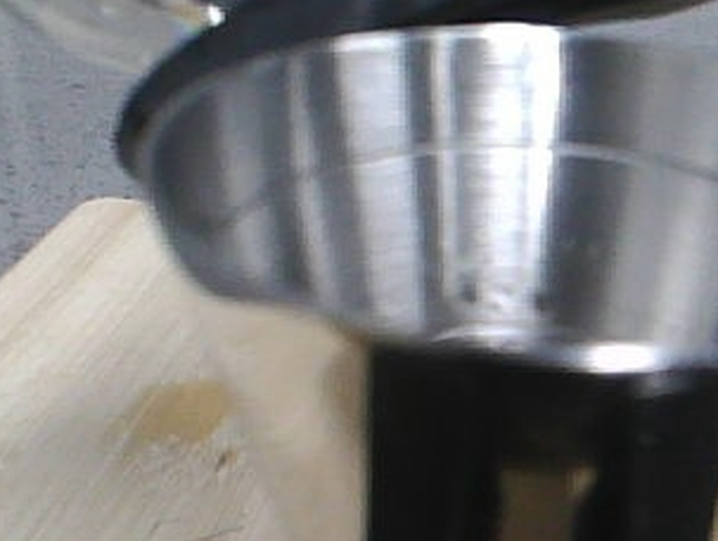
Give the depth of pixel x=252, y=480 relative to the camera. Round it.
23 cm, roughly.
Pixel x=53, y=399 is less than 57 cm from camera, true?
Yes
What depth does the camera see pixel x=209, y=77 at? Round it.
It's roughly 9 cm from the lens.
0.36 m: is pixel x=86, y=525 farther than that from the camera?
No
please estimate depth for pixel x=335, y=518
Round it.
That's 7 cm.
